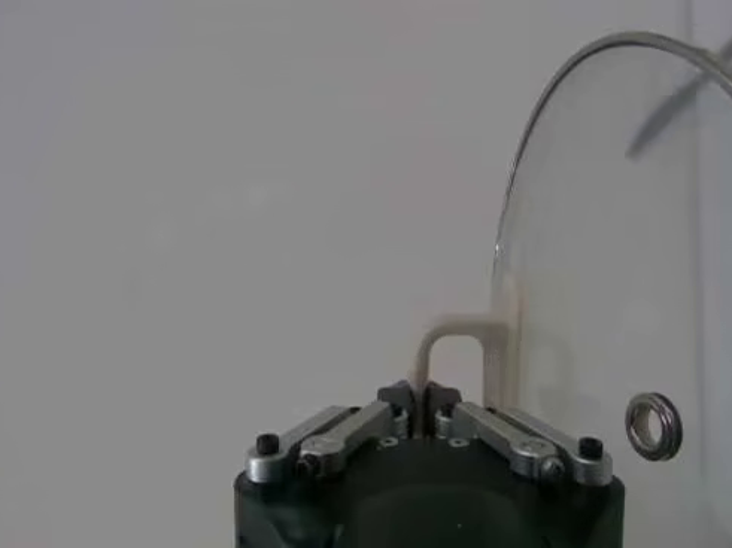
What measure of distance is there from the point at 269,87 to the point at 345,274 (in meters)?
0.210

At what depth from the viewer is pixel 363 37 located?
0.506 metres

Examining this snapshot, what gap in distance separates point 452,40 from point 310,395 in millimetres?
403

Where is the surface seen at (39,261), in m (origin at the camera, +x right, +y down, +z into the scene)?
(-0.352, -0.014, 0.542)

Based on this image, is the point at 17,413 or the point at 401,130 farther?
the point at 17,413

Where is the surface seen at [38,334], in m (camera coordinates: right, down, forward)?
(-0.359, 0.066, 0.550)

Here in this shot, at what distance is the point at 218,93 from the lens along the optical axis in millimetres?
516

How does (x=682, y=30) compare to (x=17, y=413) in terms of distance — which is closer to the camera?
(x=682, y=30)

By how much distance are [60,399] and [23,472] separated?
0.098m

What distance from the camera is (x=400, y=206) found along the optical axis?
51.9 centimetres

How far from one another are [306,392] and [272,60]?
1.152ft

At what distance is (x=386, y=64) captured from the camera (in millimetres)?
507

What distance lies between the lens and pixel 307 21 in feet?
1.659

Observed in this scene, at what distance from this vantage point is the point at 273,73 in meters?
0.512

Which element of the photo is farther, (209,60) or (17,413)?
(17,413)

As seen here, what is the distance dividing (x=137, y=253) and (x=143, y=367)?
123 mm

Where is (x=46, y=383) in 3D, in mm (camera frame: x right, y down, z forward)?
(-352, 121, 554)

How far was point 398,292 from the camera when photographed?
526 mm

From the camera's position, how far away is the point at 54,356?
0.551 meters

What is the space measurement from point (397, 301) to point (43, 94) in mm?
429

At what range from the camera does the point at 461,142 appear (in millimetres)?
511
